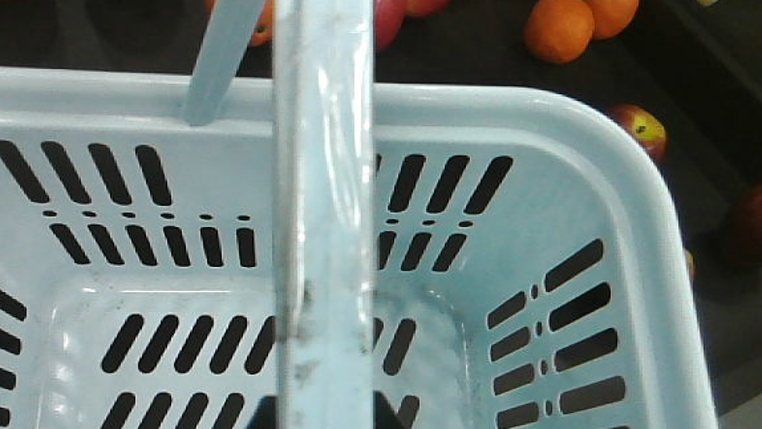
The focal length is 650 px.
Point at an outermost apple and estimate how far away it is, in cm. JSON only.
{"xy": [636, 121], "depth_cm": 60.7}
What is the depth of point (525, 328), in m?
0.291
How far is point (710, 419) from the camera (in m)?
0.193
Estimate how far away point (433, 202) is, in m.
0.273
